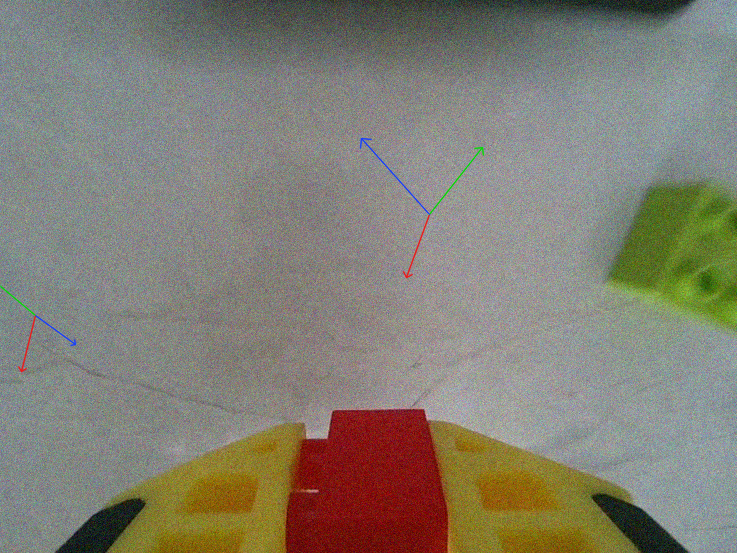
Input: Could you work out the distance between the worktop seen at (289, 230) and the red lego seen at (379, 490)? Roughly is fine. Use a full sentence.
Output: The vector from the worktop seen at (289, 230) to the red lego seen at (379, 490) has a length of 3 inches.
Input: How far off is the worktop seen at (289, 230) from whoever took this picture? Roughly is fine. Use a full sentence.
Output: The depth at the worktop seen at (289, 230) is 5 inches.
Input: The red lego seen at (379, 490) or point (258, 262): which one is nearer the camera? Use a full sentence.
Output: Comparing the red lego seen at (379, 490) and point (258, 262), the smaller distance from the camera belongs to the red lego seen at (379, 490).
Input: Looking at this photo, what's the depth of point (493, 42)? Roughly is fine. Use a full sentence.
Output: Point (493, 42) appears at a camera distance of 5 inches.
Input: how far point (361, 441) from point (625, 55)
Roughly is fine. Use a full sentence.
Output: Measured in 3D, the distance from point (361, 441) to point (625, 55) is 5 inches.
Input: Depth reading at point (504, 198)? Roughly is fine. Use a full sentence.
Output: Point (504, 198) has a depth from the camera of 5 inches.
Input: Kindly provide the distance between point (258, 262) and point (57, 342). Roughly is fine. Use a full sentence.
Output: Point (258, 262) and point (57, 342) are 2 inches apart.
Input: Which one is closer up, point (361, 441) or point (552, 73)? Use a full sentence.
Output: Looking at point (361, 441) and point (552, 73), what sits nearer the lens is point (361, 441).
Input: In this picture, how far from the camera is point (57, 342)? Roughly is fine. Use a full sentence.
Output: The distance from the camera to point (57, 342) is 4 inches.
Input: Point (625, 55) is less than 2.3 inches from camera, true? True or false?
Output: false
